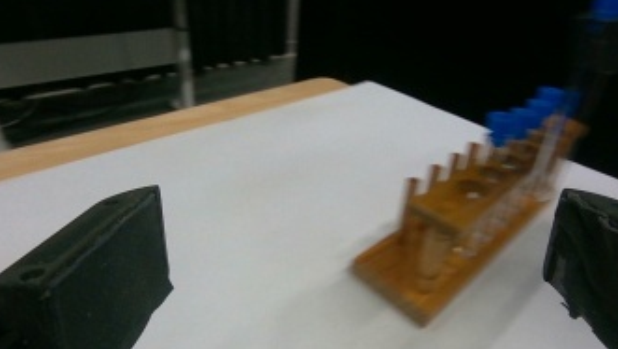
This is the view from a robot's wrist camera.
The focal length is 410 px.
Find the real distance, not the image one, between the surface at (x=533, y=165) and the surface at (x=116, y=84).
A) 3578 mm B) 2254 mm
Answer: B
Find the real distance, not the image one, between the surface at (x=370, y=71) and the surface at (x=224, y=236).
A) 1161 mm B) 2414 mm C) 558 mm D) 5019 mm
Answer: A
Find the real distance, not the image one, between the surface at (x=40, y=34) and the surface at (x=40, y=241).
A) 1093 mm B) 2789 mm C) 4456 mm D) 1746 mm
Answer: D
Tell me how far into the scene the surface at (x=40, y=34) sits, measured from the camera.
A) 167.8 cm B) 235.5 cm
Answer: A
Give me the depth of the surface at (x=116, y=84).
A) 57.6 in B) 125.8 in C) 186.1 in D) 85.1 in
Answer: D
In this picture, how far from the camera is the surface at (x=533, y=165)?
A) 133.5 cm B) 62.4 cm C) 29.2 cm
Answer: C
